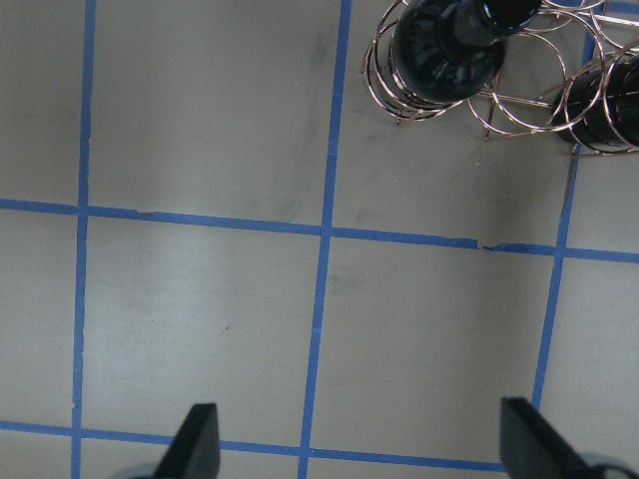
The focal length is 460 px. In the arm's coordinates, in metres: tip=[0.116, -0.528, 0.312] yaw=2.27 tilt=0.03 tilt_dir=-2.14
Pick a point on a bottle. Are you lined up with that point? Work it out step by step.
Bottle: pixel (446, 47)
Where the gripper would land: (337, 276)
Gap right in the image ≈ 0.061 m
Gap up in the image ≈ 0.161 m
Image right, in the arm's axes = (cos(yaw), sin(yaw)) = (cos(2.27), sin(2.27)) = (-0.644, 0.765)
Image up, in the arm's axes = (-sin(yaw), cos(yaw)) = (-0.765, -0.644)
Move = gap right * image right + gap up * image up = 0.061 * (-0.644, 0.765) + 0.161 * (-0.765, -0.644) = (-0.162, -0.057) m
Goal = tip + move = (0.116, -0.528) + (-0.162, -0.057) = (-0.046, -0.585) m
Length of the move = sqrt((-0.162)^2 + (-0.057)^2) = 0.172 m
Lined up (within 0.02 m)? 0.172 >= 0.02, so no
